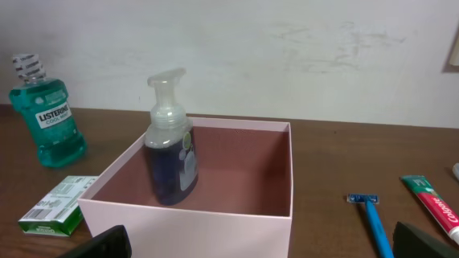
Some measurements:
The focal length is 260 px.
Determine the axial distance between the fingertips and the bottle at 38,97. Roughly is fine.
Approx. 305 mm
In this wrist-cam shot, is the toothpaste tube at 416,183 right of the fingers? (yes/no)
Yes
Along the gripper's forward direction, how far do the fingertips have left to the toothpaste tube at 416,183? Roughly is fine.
Approx. 261 mm
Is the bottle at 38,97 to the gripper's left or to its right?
Left
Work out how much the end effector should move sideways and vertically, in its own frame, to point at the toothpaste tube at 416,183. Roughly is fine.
Right by 242 mm and down by 146 mm
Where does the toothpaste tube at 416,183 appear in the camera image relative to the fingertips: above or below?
Above
